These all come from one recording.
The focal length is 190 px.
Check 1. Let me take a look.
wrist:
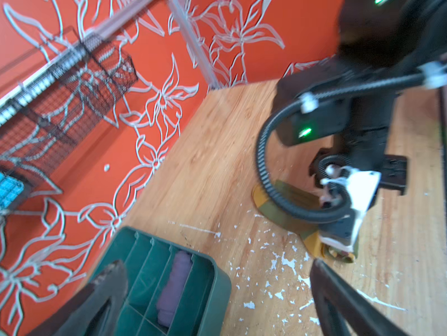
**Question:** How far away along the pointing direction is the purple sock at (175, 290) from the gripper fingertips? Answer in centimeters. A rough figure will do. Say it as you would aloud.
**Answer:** fourteen centimetres

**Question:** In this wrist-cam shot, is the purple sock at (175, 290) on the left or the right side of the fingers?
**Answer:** left

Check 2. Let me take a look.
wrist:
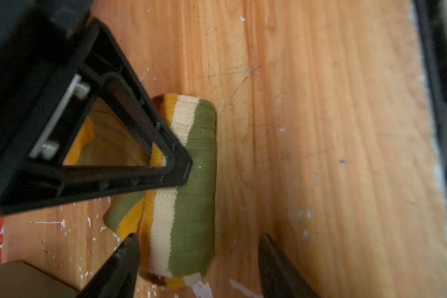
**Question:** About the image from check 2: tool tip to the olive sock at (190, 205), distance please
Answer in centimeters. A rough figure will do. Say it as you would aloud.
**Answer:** two centimetres

